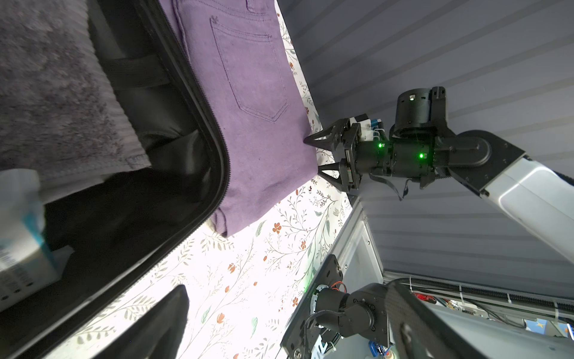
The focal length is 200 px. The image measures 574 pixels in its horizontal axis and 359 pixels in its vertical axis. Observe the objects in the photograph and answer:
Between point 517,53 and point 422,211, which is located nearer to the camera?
point 517,53

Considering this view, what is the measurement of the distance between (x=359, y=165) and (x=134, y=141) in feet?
1.02

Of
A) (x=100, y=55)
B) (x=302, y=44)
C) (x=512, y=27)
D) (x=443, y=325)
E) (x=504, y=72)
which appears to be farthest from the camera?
(x=302, y=44)

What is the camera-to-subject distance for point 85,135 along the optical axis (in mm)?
133

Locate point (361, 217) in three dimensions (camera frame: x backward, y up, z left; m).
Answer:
(-0.607, -0.106, -0.225)

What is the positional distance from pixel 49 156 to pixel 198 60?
0.18 metres

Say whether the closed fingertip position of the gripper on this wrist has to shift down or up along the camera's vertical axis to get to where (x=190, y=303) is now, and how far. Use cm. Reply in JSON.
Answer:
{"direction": "down", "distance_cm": 8.6}

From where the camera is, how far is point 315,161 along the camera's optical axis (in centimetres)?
42.5

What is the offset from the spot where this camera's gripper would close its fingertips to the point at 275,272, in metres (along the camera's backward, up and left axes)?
(-0.243, -0.095, 0.019)

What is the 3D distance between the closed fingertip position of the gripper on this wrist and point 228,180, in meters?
0.11

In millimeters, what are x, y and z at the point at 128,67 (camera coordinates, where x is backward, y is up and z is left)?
(-161, 84, 128)

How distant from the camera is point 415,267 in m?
0.61

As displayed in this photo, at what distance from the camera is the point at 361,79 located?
1.521 ft

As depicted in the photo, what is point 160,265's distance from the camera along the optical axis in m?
0.22

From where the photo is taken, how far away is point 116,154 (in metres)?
0.15

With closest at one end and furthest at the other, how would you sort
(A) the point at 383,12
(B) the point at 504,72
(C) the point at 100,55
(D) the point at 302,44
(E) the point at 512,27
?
(C) the point at 100,55
(E) the point at 512,27
(B) the point at 504,72
(A) the point at 383,12
(D) the point at 302,44

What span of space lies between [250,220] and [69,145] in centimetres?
20.1

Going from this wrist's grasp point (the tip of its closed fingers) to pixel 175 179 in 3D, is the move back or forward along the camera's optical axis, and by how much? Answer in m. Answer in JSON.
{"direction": "forward", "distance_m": 0.097}

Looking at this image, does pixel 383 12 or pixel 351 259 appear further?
pixel 351 259

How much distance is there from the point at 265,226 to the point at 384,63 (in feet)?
1.30

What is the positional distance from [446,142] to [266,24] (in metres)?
0.34

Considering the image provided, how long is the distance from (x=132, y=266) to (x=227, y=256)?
164 mm

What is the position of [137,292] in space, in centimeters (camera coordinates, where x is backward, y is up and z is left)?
(-20.4, -10.7, 15.2)

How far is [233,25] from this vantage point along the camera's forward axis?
12.08 inches

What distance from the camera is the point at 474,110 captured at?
0.38 m

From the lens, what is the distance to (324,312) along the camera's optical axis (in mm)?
361

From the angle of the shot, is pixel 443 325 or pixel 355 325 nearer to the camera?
pixel 443 325
